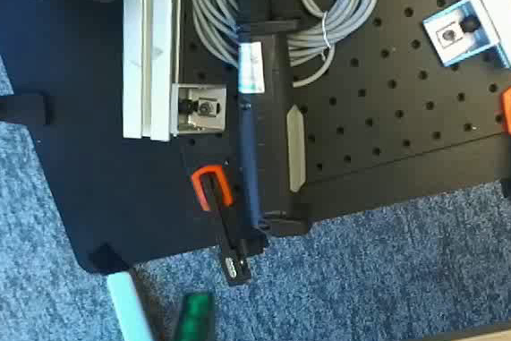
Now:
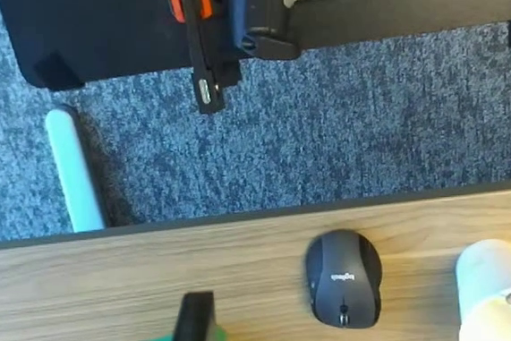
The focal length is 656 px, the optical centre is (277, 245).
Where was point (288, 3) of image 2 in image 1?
[294, 188]
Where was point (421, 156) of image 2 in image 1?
[465, 281]
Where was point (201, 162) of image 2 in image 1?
[252, 305]
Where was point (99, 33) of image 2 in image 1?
[141, 224]
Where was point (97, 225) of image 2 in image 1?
out of view
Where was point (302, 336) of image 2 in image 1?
out of view
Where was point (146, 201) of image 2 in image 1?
out of view
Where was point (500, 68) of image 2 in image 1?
out of view
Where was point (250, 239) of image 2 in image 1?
out of view
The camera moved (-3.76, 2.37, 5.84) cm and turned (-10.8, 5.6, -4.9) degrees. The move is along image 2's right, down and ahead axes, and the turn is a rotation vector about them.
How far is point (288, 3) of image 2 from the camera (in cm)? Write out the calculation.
In image 1: (294, 188)
Lens distortion: small
Without the rotation = (294, 188) rotated by (10.8, -5.6, 4.9) degrees = (240, 59)
Disparity in y = 59 - 3 = 56 px
Pixels from centre = 59 - 245 = -186 px
Depth = (focal length · move down - pixels from centre · move ahead) / disparity = (656 · 2.37 - (-186) · 5.84) / 56 = (1554.72 - (-1086.24)) / 56 = 2640.96 / 56 = 47.2 cm
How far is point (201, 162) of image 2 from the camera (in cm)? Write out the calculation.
In image 1: (252, 305)
Lens distortion: small
Without the rotation = (252, 305) rotated by (10.8, -5.6, 4.9) degrees = (187, 176)
Disparity in x = 187 - 201 = -14 px
Pixels from centre = 187 - 277 = -90 px
Depth = (focal length · move right - pixels from centre · move ahead) / disparity = (656 · (-3.76) - (-90) · 5.84) / (-14) = (-2466.56 - (-525.6)) / (-14) = -1940.96 / (-14) = 138.6 cm
